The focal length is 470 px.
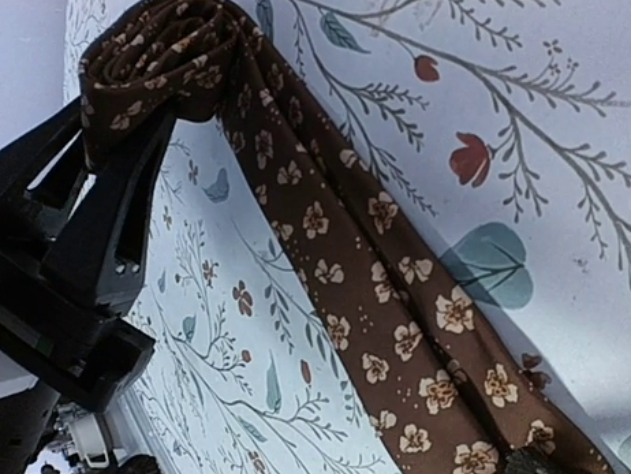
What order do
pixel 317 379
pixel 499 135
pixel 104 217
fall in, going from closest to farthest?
pixel 499 135 → pixel 104 217 → pixel 317 379

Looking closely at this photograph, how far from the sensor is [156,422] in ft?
1.37

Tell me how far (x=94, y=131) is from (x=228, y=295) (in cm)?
10.3

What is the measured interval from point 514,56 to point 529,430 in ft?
0.26

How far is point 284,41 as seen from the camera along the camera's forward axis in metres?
0.14

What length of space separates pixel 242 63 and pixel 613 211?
12.6 centimetres

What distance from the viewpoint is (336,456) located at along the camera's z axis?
163 mm

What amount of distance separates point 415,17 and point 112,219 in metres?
0.10

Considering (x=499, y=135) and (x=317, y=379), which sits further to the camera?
(x=317, y=379)

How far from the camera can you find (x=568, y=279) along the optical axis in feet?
0.27

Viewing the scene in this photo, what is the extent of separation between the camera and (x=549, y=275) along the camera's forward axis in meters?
0.09

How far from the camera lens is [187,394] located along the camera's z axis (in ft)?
0.99

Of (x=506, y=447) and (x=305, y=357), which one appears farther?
(x=305, y=357)

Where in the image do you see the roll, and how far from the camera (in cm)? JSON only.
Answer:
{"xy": [161, 37], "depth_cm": 14.1}

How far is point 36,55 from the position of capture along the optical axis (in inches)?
23.16

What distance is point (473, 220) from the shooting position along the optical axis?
0.10 m

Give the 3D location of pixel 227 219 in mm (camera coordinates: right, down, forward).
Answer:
(-38, -8, 199)

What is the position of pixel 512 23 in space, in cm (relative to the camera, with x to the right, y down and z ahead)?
(4.0, -4.4, 8.2)

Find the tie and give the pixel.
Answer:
(395, 324)
